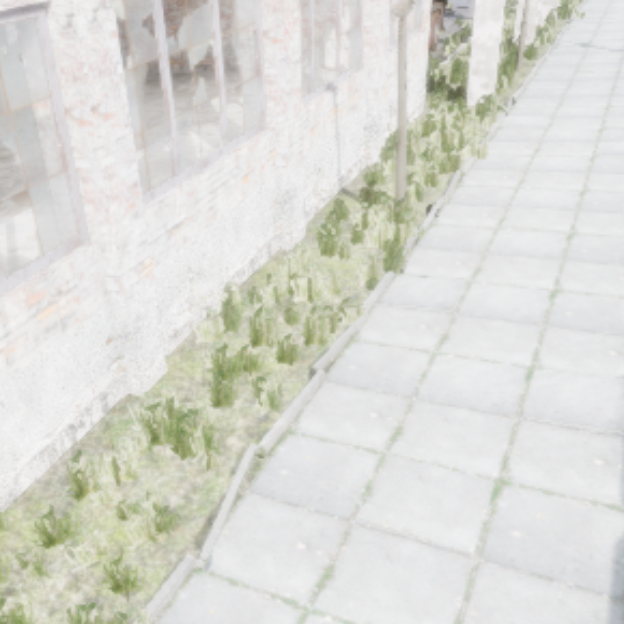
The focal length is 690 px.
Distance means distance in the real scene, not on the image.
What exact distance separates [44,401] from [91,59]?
3213 mm

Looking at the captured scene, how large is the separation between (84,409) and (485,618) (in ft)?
13.9

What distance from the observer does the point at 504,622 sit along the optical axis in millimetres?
5117

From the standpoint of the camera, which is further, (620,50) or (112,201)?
(620,50)

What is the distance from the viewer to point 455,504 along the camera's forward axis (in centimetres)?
618

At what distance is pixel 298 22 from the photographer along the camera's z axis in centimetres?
1038

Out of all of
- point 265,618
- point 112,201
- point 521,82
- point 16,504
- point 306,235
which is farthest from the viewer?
point 521,82

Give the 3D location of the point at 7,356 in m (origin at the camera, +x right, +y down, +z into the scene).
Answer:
(-2.75, 0.40, 5.79)

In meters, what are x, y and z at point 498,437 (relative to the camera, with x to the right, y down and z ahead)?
(1.69, 1.24, 7.03)

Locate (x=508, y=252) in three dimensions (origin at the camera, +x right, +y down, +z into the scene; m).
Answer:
(2.69, -0.79, 10.94)

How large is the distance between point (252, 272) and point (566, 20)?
24908mm

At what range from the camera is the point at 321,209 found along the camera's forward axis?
13021 mm

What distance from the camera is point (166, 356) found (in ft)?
27.9

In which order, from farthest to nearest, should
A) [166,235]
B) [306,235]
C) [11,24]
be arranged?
[11,24] > [306,235] > [166,235]

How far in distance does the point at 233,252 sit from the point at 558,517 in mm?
5539

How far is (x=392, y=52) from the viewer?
1575 centimetres

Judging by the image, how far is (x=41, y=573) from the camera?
207 inches

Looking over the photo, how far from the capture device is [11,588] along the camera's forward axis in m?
5.16

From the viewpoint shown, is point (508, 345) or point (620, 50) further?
point (620, 50)

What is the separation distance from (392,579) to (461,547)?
667 millimetres

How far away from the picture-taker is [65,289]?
647 centimetres

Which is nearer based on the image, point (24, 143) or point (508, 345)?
point (508, 345)

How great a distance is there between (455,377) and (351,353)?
46.9 inches
